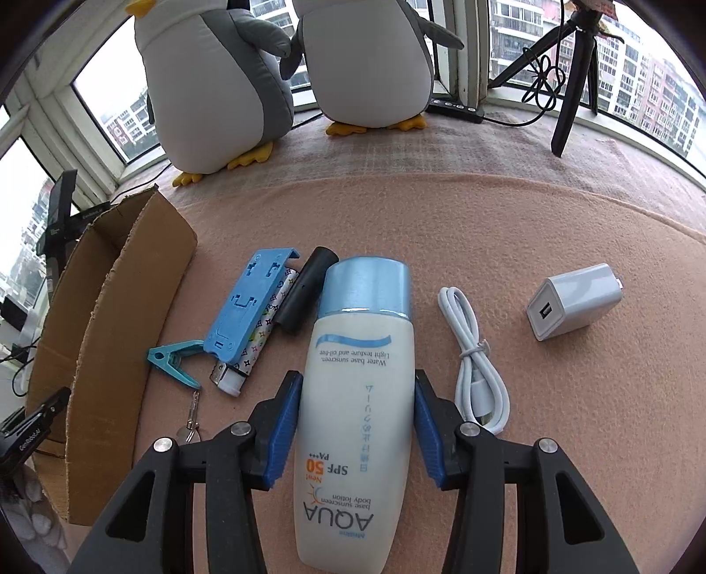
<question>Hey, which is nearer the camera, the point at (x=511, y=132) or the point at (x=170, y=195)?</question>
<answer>point at (x=511, y=132)</answer>
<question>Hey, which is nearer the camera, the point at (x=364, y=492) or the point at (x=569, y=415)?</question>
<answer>point at (x=364, y=492)</answer>
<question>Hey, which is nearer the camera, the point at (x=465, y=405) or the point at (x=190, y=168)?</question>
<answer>point at (x=465, y=405)</answer>
